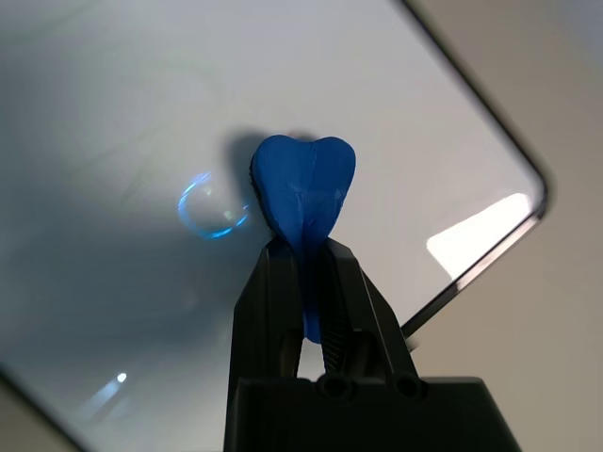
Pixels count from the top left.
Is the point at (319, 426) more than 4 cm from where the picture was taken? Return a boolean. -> True
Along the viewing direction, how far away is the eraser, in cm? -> Roughly 12.9 cm
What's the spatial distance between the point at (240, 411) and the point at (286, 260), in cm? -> Roughly 5.2 cm
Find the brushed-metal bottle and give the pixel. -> I can't see the brushed-metal bottle here.
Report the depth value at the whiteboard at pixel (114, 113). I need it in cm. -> Roughly 15.0 cm
